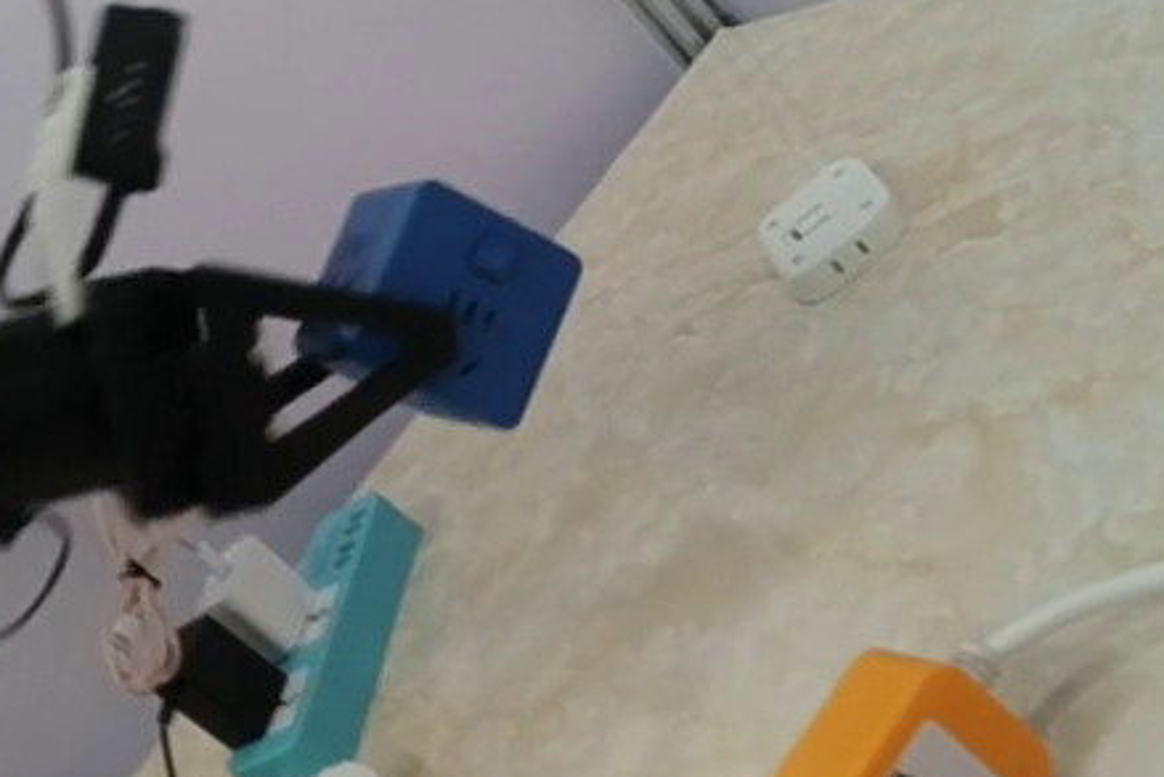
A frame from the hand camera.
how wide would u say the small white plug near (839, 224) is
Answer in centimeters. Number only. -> 5.6
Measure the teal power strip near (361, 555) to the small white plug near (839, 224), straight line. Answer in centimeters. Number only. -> 25.9
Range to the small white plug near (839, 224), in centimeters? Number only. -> 53.2
